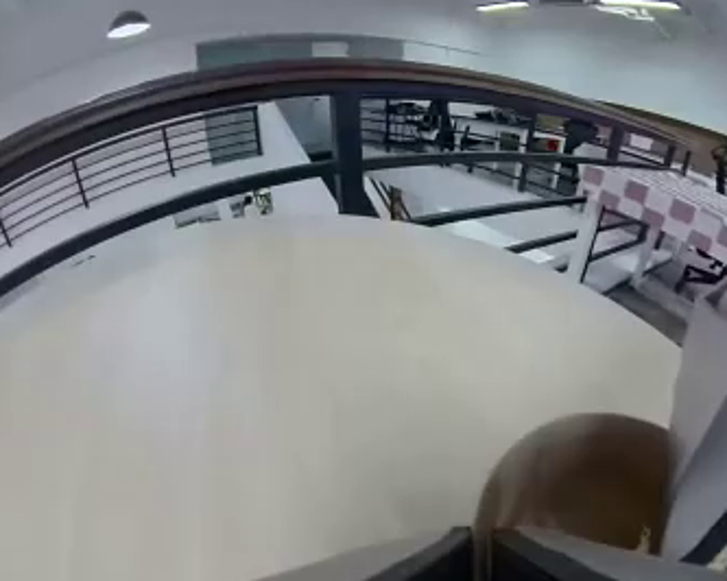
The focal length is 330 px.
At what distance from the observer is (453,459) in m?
0.148

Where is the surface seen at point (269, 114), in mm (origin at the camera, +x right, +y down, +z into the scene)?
(-1668, -2927, 5666)

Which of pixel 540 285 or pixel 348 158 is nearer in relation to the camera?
pixel 540 285

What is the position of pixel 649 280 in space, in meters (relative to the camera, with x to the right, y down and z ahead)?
(2.052, -0.188, 1.848)

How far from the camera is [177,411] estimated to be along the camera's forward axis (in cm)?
20.4

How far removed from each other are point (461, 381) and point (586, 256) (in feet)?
4.251

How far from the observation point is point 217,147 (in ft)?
20.077

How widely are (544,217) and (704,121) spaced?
4066 millimetres

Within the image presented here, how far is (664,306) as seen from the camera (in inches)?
64.20

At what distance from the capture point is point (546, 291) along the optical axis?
0.285 meters

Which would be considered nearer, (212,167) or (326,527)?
(326,527)

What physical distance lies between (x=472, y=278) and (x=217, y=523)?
0.910ft

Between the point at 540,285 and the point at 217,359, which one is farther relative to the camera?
the point at 540,285

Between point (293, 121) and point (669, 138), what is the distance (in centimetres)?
642.1

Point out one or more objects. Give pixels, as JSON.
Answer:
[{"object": "small brown bowl", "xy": [581, 468]}]

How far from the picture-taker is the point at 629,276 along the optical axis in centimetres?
183.5

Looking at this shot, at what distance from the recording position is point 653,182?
910mm

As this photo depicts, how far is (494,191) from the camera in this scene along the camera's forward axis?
12.398 ft
